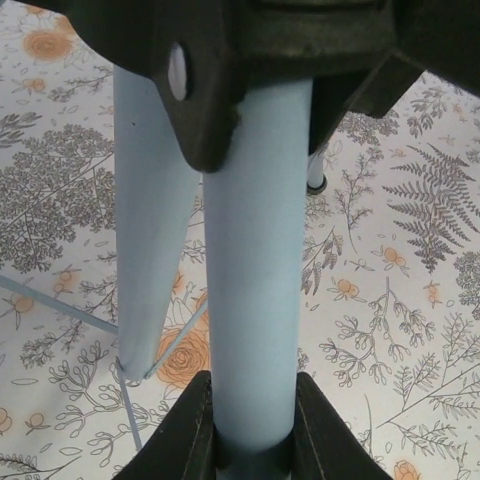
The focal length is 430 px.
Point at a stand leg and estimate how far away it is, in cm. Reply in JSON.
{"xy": [254, 194], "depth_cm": 6.1}
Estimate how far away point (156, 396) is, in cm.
26.2
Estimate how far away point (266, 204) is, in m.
0.061
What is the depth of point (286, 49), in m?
0.050
